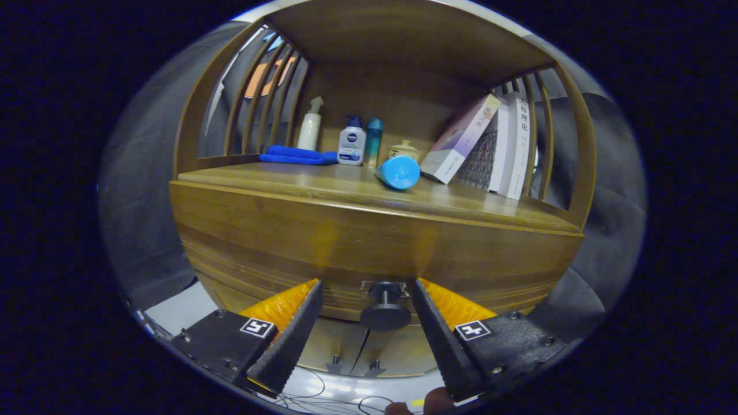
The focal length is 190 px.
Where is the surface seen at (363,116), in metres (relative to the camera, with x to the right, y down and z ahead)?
(-0.028, -0.278, 0.421)

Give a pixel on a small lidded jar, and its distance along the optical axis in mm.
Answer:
(404, 151), 372 mm

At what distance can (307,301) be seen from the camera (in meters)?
0.099

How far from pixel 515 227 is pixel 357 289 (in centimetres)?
14.6

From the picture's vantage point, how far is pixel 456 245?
0.408ft

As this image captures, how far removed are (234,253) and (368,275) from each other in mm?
127

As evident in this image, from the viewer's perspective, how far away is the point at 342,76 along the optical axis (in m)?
0.376

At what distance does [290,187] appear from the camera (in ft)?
0.393

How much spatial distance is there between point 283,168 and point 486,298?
316 mm

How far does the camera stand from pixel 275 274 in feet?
0.453

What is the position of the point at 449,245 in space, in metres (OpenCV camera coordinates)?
(0.054, 0.030, 0.124)

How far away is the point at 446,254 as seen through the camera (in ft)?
0.417

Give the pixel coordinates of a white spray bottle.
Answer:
(310, 128)

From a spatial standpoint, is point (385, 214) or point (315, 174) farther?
point (315, 174)

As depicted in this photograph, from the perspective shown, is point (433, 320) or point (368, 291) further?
point (368, 291)

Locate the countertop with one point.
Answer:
(323,184)

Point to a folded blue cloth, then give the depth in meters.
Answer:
(297, 155), 0.320 meters

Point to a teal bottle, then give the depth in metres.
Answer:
(373, 141), 0.424 metres

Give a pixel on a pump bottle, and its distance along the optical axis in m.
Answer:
(351, 144), 0.405 m

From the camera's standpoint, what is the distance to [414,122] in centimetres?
42.3

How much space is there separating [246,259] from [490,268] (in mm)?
222

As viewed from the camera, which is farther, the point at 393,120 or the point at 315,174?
the point at 393,120

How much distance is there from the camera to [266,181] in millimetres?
125
